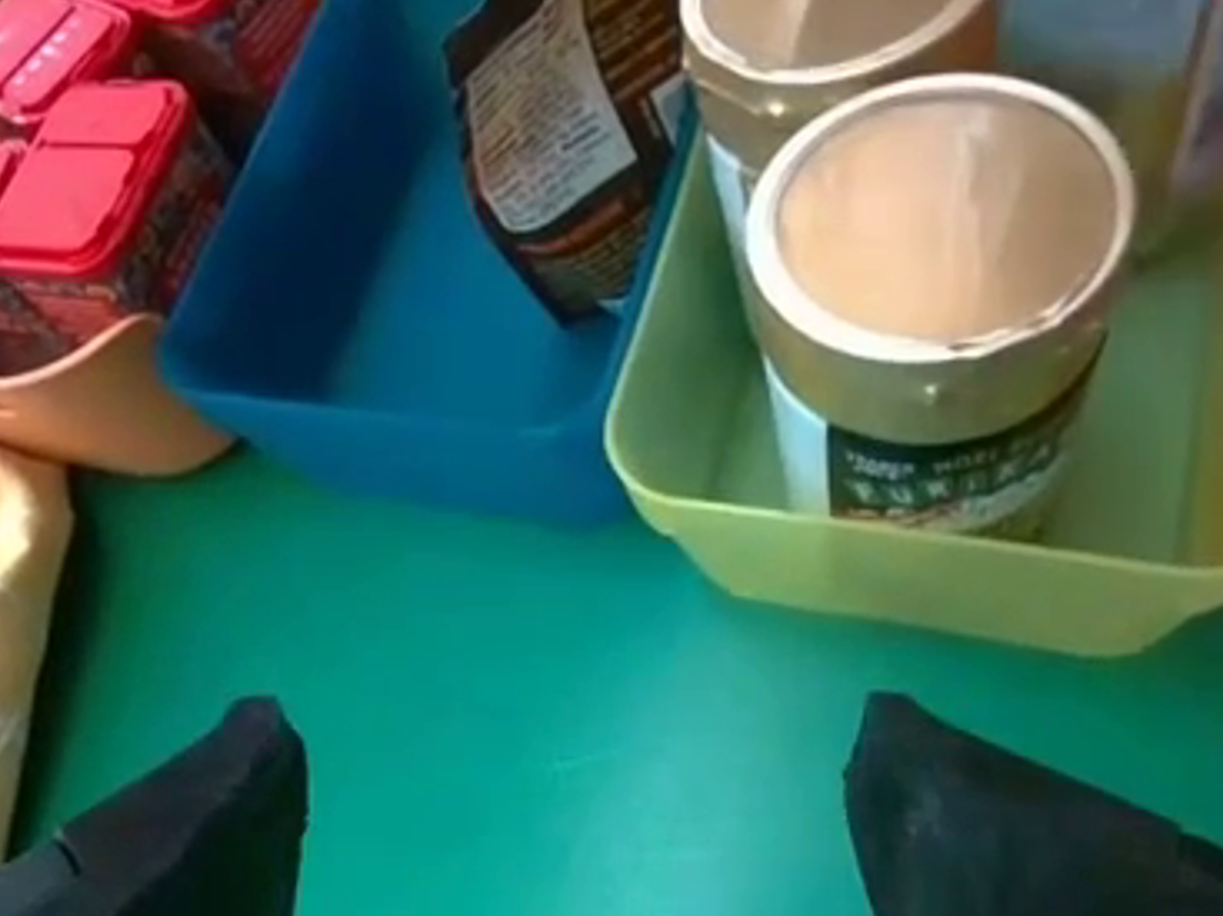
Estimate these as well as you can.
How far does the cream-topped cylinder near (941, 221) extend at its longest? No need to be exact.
78 mm end to end.
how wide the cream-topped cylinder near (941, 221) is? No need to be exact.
55 mm wide.
